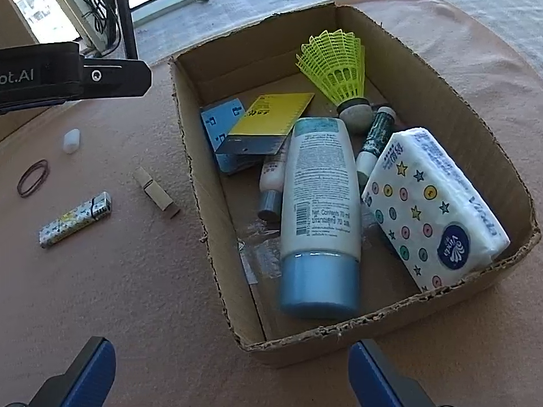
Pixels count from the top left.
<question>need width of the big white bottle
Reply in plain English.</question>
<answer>4.6 cm wide.</answer>
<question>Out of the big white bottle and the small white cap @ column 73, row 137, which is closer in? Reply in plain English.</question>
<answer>The big white bottle.</answer>
